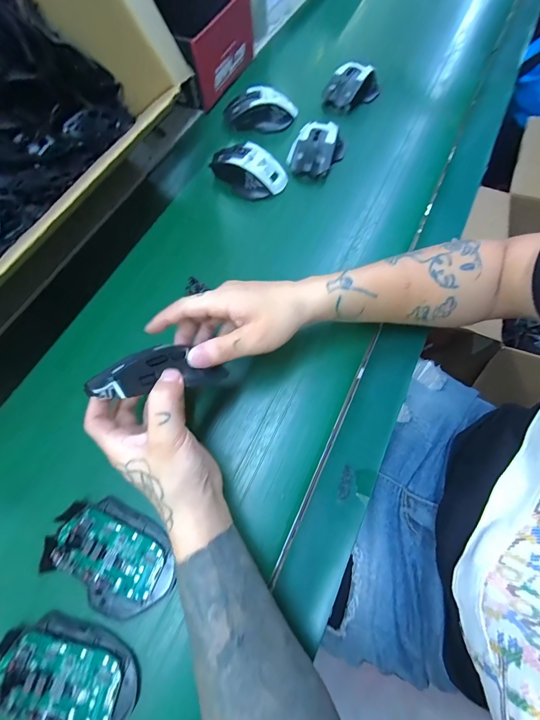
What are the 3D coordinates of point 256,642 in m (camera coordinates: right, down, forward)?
(-0.009, 0.188, 0.201)

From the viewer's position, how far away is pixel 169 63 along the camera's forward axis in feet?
1.48

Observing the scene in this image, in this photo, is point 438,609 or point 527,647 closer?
point 527,647

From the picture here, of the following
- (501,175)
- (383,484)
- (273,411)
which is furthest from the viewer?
(501,175)

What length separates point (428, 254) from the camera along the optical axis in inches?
11.80

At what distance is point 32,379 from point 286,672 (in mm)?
403

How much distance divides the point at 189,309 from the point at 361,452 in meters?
0.22

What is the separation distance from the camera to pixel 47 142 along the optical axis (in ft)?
1.26

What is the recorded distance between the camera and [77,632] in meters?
0.25

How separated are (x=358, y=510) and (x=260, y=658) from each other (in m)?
0.14

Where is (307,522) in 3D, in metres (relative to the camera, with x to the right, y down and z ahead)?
(0.036, 0.156, 0.291)

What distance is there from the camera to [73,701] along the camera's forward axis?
0.23 m

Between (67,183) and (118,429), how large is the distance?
321 mm

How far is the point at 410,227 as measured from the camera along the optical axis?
0.47 meters

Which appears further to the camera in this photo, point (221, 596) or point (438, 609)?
point (438, 609)

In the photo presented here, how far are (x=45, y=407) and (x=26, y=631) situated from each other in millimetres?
224

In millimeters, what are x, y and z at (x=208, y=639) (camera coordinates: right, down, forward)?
(-40, 180, 195)

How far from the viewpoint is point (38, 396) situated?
0.38m

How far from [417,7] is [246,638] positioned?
1.28 meters

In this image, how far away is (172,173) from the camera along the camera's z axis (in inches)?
21.89

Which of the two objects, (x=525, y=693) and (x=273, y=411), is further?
(x=273, y=411)

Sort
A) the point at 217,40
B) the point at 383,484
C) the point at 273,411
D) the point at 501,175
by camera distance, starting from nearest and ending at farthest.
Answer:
1. the point at 273,411
2. the point at 383,484
3. the point at 217,40
4. the point at 501,175

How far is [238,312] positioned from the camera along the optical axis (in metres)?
0.26
